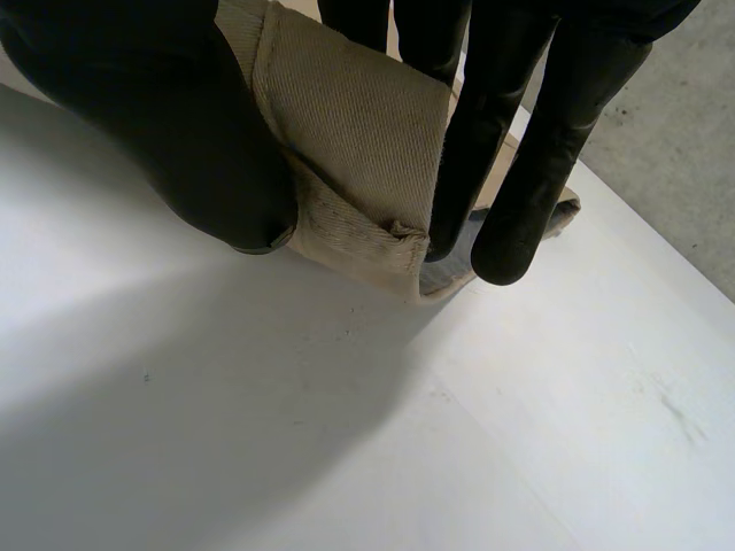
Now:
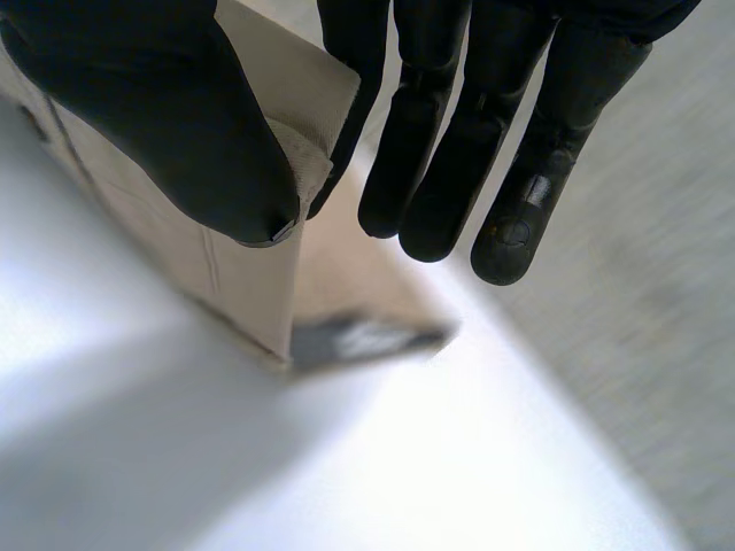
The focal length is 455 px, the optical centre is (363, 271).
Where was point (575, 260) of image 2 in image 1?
[718, 133]
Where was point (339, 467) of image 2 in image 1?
[549, 277]
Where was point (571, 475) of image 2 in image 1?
[726, 326]
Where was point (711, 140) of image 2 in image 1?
out of view
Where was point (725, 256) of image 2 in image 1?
out of view
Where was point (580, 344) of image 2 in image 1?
[725, 216]
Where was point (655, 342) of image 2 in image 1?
out of view
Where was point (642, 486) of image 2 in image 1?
out of view
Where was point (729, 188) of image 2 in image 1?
out of view
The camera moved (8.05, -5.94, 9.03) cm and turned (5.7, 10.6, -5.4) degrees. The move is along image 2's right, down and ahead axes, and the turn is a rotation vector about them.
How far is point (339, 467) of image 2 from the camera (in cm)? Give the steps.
In image 1: (549, 277)
Lens distortion: small
Without the rotation = (549, 277) rotated by (-5.7, -10.6, 5.4) degrees = (454, 334)
Parallax in y = 334 - 467 = -133 px
Pixels from centre = 334 - 271 = 63 px
Depth = (focal length * move down - pixels from centre * move ahead) / parallax = (455 * (-5.94) - 63 * 9.03) / (-133) = (-2702.7 - 568.89) / (-133) = -3271.59 / (-133) = 24.6 cm
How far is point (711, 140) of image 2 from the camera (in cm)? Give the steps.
In image 1: out of view, so can't triangulate
Estimated depth: about 45.2 cm
